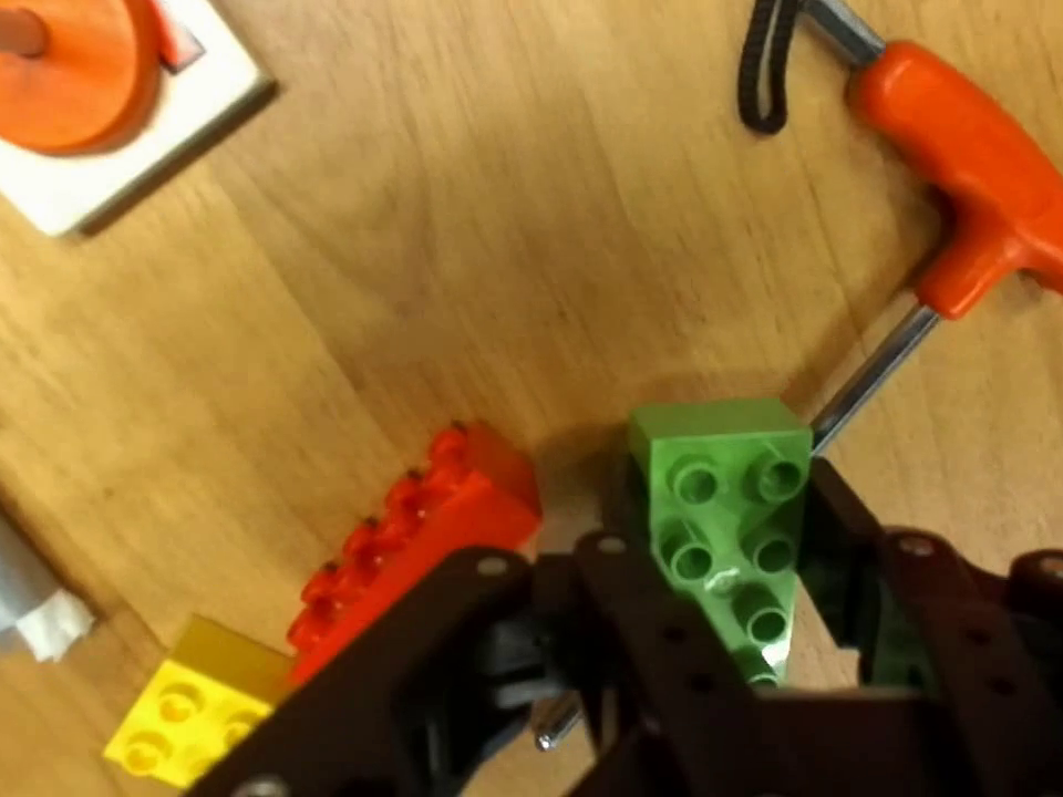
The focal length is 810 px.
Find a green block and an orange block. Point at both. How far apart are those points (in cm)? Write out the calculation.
Green block: pixel (729, 498), depth ≈ 15.6 cm
Orange block: pixel (433, 519), depth ≈ 16.0 cm
Gap in the image plane ≈ 5.8 cm
Depth gap = 16.0 − 15.6 = 0.4 cm
Total distance = √(gap in the image plane² + depth gap²) = √(5.8² + 0.4²) = 5.8 cm
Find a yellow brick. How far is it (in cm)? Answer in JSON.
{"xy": [195, 704], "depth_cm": 18.6}
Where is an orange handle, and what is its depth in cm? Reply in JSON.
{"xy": [988, 178], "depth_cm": 16.8}
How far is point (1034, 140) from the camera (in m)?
0.183
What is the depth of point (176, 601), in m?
0.199
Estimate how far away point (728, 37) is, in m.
0.168
